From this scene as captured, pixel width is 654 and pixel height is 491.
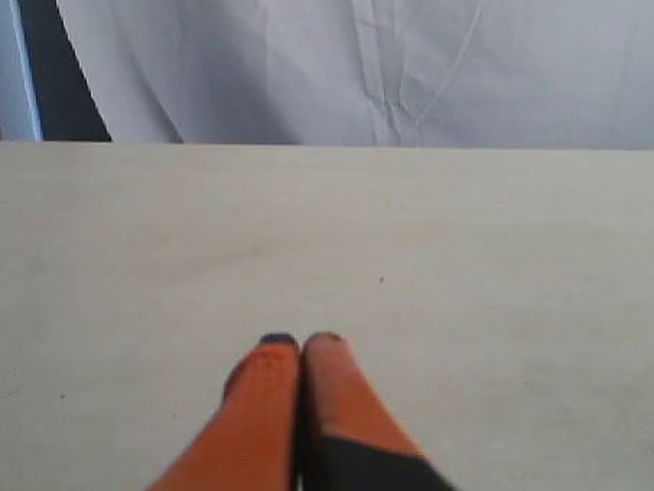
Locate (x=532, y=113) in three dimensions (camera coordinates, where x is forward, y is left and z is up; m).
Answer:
(0.827, -0.237, 0.153)

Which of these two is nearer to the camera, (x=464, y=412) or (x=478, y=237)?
(x=464, y=412)

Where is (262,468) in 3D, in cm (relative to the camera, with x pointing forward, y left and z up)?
(7.8, 0.7, -2.4)

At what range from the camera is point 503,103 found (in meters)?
0.819

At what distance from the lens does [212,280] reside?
49.6cm

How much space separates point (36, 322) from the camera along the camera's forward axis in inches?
17.70

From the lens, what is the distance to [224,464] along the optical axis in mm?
78

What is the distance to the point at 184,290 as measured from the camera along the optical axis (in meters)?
0.485

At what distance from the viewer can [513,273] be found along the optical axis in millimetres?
519

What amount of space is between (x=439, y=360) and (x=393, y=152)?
0.305 m

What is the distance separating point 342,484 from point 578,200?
1.937 feet

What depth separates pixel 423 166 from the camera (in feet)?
2.194

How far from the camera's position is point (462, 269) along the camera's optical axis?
1.712 ft

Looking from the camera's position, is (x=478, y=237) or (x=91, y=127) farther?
(x=91, y=127)

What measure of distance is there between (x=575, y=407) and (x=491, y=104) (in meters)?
0.487

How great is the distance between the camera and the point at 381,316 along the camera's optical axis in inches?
18.48

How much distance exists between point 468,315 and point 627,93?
47.4cm

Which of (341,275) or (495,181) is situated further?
(495,181)

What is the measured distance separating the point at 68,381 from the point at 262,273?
0.153 metres

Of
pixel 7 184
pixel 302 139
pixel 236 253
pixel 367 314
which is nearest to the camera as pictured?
pixel 367 314

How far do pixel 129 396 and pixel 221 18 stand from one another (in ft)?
1.590

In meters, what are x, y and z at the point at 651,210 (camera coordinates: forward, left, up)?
(0.612, -0.271, 0.031)

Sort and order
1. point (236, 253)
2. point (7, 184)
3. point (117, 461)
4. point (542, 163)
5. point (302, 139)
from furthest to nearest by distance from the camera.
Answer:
point (302, 139) → point (542, 163) → point (7, 184) → point (236, 253) → point (117, 461)
